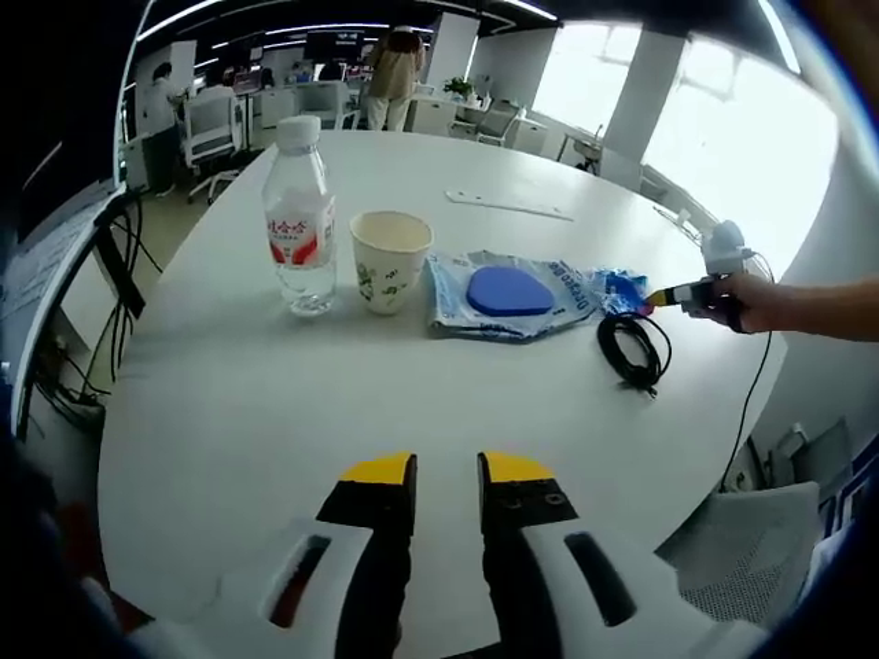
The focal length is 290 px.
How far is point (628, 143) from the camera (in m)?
2.103
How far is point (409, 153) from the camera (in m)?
0.665
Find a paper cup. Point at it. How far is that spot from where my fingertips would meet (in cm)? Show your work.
Where the fingertips would meet: at (442, 438), depth ≈ 12.4 cm
Paper cup: at (392, 240), depth ≈ 26.8 cm
Ahead = object depth - fingertip depth = 26.8 - 12.4 = 14.4 cm
Right of the fingertips ≈ -5.2 cm
Down from the fingertips ≈ -13.4 cm
Total distance = sqrt(ahead^2 + right^2 + down^2) = sqrt(14.4^2 + (-5.2)^2 + (-13.4)^2) = 20.3 cm
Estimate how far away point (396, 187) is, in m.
0.486
